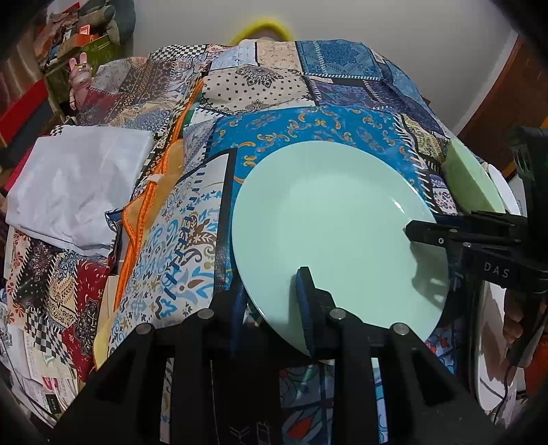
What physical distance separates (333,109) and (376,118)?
0.213 feet

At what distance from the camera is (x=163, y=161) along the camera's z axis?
28.7 cm

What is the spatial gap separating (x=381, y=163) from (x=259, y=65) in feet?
1.435

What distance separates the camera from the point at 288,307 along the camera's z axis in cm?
11.2

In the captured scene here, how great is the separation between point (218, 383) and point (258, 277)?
0.068 m

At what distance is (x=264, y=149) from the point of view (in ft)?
0.596

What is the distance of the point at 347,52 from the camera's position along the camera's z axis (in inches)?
19.11

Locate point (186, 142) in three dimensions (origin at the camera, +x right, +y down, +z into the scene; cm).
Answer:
(-13.3, -11.9, 28.1)

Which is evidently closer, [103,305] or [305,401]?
[305,401]

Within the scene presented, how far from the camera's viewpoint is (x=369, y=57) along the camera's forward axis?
47.7 centimetres

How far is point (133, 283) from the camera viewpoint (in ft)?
0.483

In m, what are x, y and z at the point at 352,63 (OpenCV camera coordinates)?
(0.241, -0.491, 0.486)

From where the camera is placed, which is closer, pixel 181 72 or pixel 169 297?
pixel 169 297

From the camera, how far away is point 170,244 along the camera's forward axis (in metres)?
0.154

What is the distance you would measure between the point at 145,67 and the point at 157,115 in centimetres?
36.8

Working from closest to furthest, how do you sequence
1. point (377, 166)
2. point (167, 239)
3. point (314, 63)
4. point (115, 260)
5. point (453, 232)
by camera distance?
1. point (453, 232)
2. point (167, 239)
3. point (377, 166)
4. point (115, 260)
5. point (314, 63)

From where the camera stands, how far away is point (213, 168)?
17.3 centimetres

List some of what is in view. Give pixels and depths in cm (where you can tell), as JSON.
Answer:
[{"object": "patchwork tablecloth", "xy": [308, 127], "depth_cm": 21.5}, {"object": "folded white cloth", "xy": [78, 185]}, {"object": "pale mint-green plate", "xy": [329, 226], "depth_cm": 15.2}, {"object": "light green bowl", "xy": [469, 181]}]
